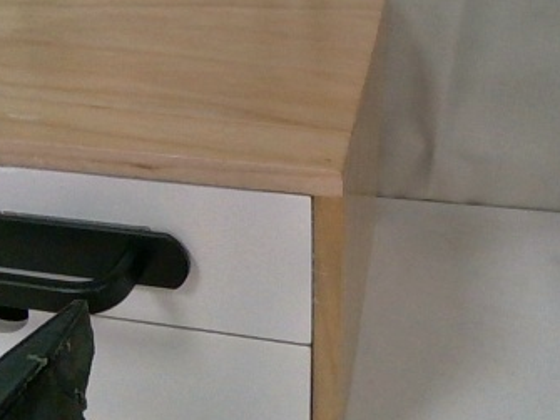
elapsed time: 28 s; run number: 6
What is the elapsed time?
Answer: The elapsed time is 28 s.
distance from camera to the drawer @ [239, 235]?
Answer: about 10.9in
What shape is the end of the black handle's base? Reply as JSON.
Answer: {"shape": "rounded"}
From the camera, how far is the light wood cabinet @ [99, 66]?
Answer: about 13.5in
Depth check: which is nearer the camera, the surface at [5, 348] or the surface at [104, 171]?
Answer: the surface at [104, 171]
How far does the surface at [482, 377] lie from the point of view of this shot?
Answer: about 17.4in
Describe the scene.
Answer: A cabinet with a light wood top and white drawer fronts fills the left and middle of the view. A black handle is fixed to the upper drawer, and a dark gripper tip pokes in at the lower left. Pale grey surfaces lie to the right.
